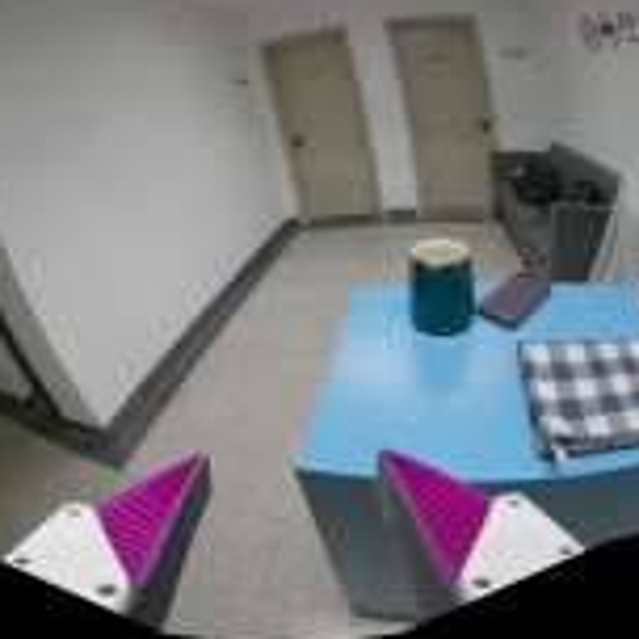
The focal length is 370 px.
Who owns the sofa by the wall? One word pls Unknown
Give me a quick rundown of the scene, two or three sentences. The gripper is in a hallway or lobby area, facing a table with a cup, a flat phone-like item and a folded checkered cloth on it. Behind that are two closed doors and a grey sofa with dark items on it. The floor is a speckled grey and the walls are pale.
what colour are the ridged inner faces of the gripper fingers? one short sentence They're magenta.
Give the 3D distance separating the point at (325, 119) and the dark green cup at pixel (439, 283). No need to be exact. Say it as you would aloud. three hundred fifty-nine centimetres
